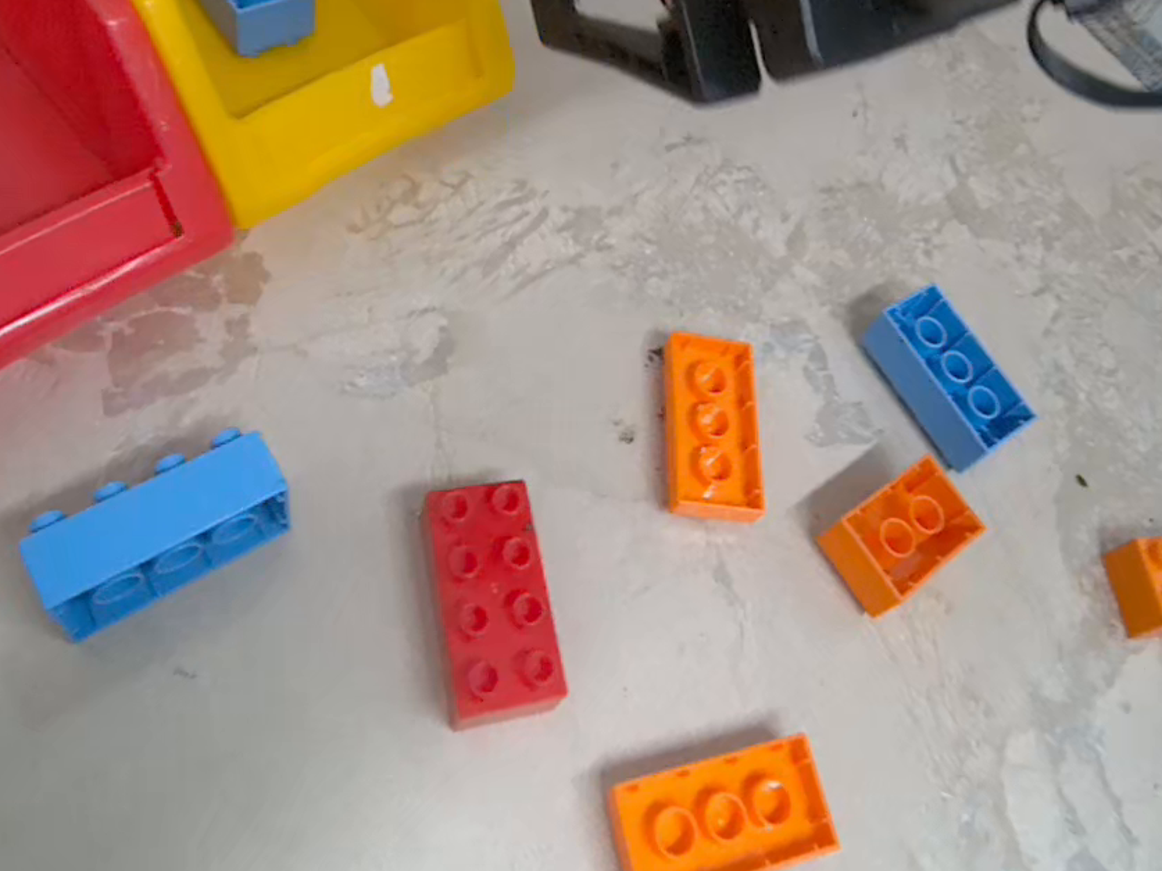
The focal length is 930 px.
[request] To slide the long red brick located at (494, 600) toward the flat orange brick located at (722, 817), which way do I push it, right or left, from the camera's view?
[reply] right
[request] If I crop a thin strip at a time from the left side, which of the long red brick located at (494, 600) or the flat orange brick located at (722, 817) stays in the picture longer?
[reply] the flat orange brick
